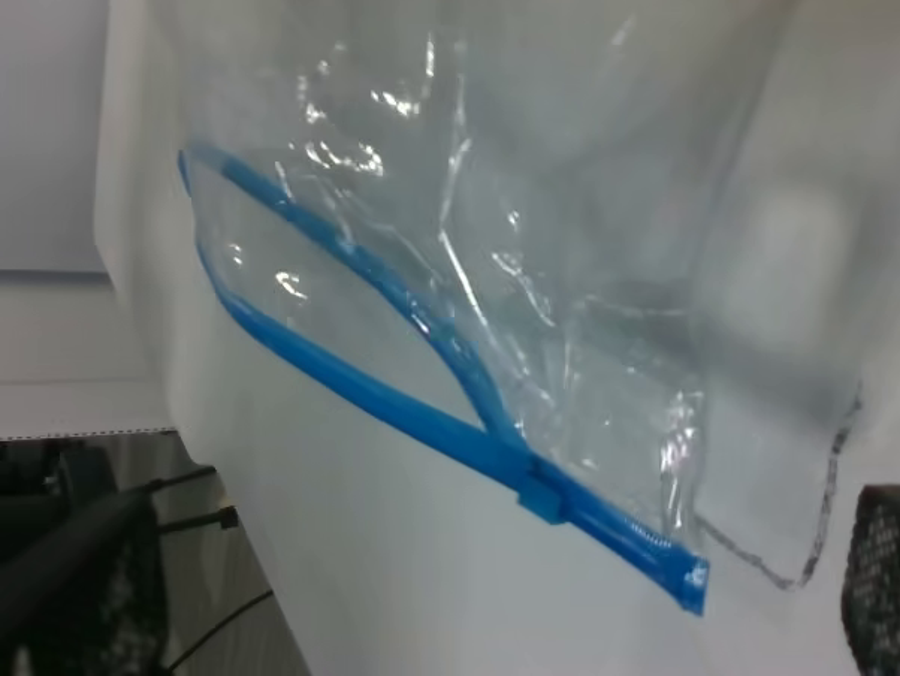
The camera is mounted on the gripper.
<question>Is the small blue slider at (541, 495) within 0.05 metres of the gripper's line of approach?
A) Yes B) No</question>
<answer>A</answer>
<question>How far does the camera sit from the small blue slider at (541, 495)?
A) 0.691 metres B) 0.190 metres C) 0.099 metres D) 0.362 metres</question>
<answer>B</answer>
